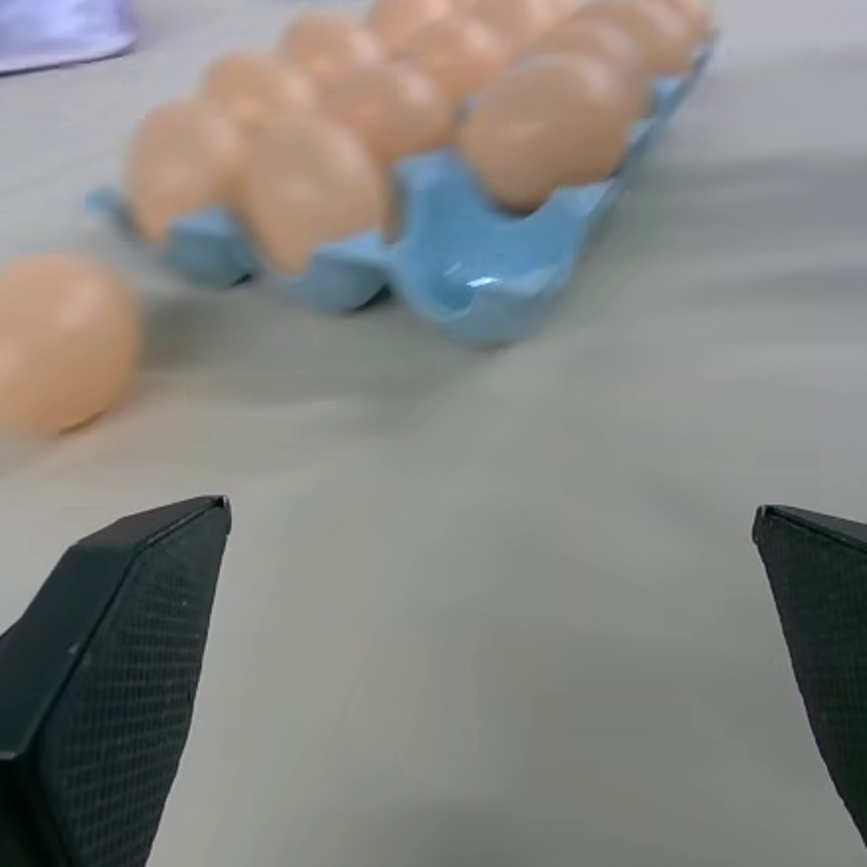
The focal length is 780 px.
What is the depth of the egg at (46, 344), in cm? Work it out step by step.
Actual span ≈ 4.4 cm
Opposite edges: (46, 254), (46, 436)
Span in the image = 436 - 254 = 182 px
Depth = focal length × actual span / span in the image = 780 × 4.4 / 182 = 18.9 cm
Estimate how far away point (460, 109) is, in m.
0.245
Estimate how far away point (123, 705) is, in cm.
6.9
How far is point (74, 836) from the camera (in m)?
0.061
